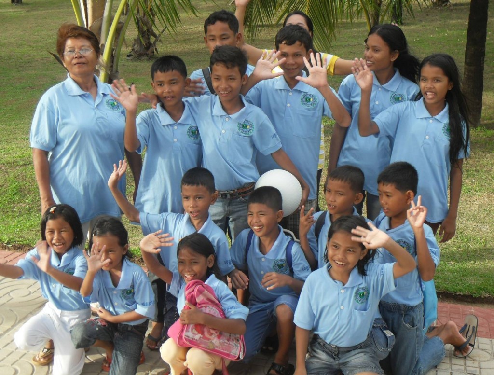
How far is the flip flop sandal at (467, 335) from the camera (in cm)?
389.8
